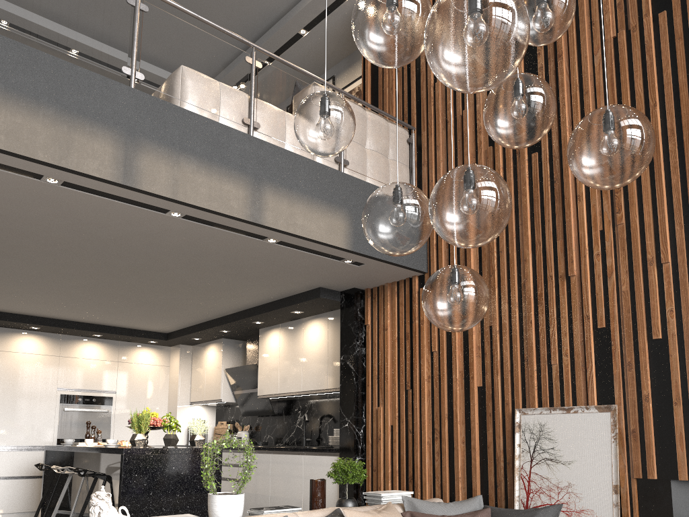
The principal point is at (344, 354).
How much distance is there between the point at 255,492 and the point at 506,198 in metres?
5.41

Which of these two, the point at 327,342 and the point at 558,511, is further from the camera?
the point at 327,342

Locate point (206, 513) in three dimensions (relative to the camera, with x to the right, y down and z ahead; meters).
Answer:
(-1.21, 1.39, 5.16)

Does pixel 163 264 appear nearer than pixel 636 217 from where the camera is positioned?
No

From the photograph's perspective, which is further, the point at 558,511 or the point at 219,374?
the point at 219,374

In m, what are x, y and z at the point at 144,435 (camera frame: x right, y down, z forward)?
(-1.70, 0.69, 4.99)

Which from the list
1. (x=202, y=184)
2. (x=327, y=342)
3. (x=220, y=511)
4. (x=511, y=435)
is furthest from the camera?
(x=327, y=342)

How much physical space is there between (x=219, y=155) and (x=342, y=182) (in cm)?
106

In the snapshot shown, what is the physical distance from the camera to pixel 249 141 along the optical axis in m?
3.95

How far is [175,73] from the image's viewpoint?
3.71 m

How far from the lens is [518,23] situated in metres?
1.26

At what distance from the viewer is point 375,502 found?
422cm

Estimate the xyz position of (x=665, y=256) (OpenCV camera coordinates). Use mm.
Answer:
(1941, -591, 3565)

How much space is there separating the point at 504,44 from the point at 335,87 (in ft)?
12.1

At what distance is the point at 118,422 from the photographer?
7.86m

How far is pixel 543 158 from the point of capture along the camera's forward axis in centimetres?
429

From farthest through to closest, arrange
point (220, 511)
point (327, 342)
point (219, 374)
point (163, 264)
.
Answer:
1. point (219, 374)
2. point (327, 342)
3. point (163, 264)
4. point (220, 511)

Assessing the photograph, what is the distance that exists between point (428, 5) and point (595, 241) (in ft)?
9.25

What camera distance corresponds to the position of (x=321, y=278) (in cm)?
523

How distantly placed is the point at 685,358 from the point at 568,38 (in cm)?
245

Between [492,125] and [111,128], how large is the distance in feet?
7.60

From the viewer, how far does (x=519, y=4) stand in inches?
49.5

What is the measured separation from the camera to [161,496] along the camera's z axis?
4906 mm
